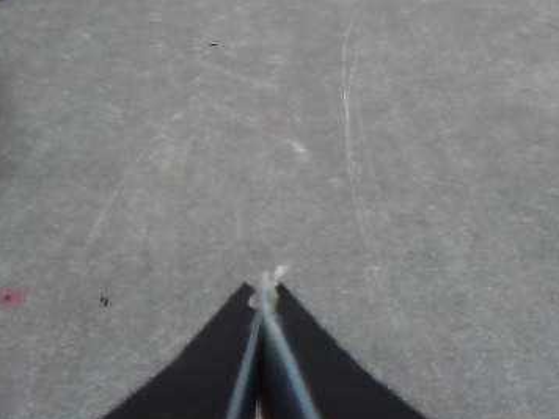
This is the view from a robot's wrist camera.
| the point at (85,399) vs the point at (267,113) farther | The point at (267,113) |
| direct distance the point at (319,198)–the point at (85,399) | 16 centimeters |
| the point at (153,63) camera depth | 45 centimeters |
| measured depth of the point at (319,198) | 36 centimeters |
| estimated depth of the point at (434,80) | 48 centimeters |
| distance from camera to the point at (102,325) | 28 centimeters |
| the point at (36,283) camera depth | 29 centimeters |
